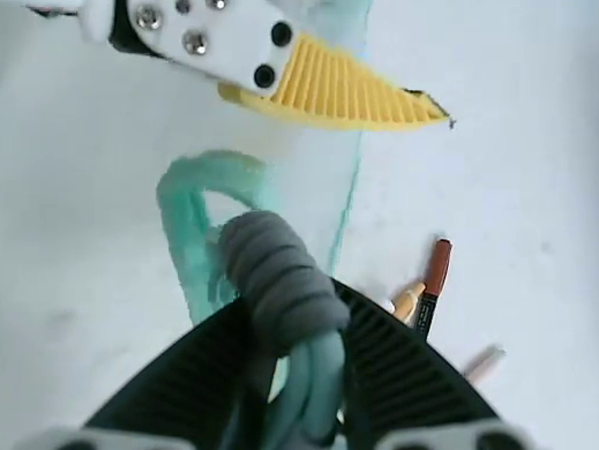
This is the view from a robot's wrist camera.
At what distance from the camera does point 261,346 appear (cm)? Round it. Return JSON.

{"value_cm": 11}

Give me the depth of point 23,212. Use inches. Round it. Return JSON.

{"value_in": 11}

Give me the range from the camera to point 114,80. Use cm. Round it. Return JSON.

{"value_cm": 29}

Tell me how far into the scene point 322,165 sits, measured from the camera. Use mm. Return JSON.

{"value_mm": 340}

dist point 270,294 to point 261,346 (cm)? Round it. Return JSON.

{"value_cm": 1}

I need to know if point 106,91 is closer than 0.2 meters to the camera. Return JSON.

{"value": false}

